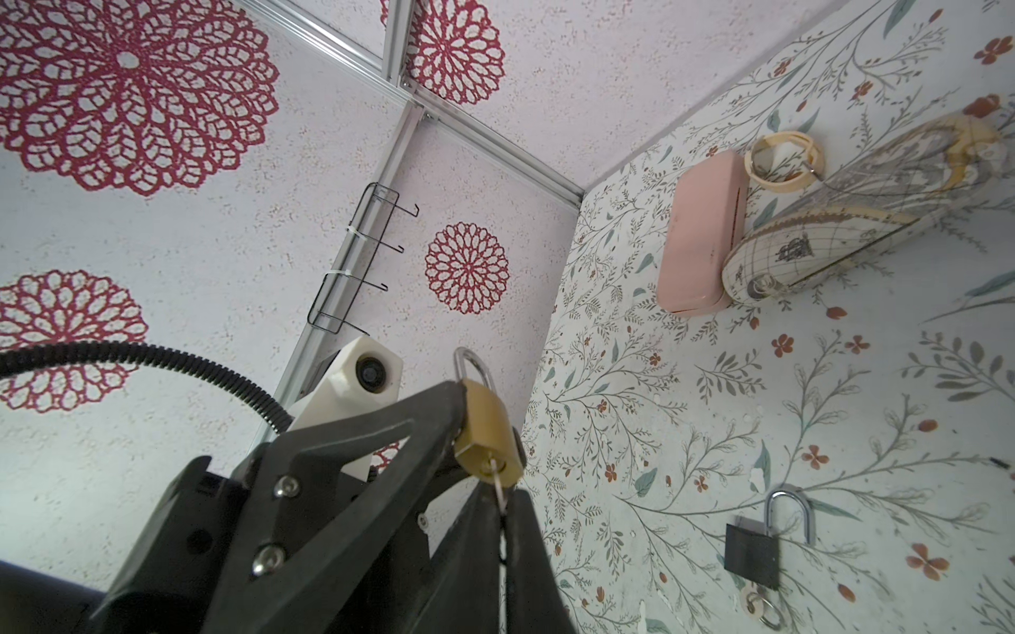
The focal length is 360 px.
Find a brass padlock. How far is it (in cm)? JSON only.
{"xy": [484, 443], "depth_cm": 10.0}
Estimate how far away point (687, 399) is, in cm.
33.8
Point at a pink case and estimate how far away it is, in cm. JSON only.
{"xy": [710, 196], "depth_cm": 36.4}
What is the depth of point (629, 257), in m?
0.507
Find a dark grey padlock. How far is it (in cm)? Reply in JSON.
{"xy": [752, 549], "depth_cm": 23.9}
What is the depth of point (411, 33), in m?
0.567
